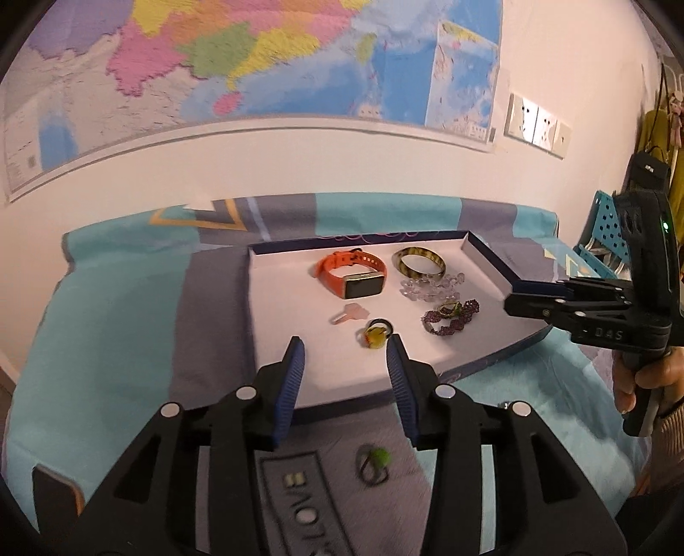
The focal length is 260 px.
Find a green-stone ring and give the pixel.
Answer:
[374, 462]

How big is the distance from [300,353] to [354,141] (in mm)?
310

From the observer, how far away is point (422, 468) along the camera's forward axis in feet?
0.446

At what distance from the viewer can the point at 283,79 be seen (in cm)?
25.1

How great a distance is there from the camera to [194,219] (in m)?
0.309

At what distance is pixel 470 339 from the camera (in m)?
0.227

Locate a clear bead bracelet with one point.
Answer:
(430,289)

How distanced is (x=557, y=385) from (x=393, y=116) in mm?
388

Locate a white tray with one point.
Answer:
[291,308]

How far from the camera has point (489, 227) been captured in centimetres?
45.6

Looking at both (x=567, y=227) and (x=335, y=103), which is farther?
(x=567, y=227)

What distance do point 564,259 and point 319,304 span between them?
488mm

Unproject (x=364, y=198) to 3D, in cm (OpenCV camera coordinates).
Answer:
(2.9, -11.2, 37.1)

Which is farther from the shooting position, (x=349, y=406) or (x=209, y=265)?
(x=209, y=265)

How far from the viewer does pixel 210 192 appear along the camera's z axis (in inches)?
12.38

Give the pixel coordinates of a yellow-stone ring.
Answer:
[375, 336]

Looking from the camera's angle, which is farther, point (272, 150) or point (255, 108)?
point (272, 150)

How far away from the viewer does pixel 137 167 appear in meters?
0.254

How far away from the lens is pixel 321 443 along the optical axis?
0.484ft

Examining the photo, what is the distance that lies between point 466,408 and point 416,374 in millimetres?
25

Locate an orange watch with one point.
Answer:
(355, 274)

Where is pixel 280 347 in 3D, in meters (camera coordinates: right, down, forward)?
(-0.052, 0.058, 0.204)

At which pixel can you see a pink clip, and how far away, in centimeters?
(351,314), 23.6 centimeters
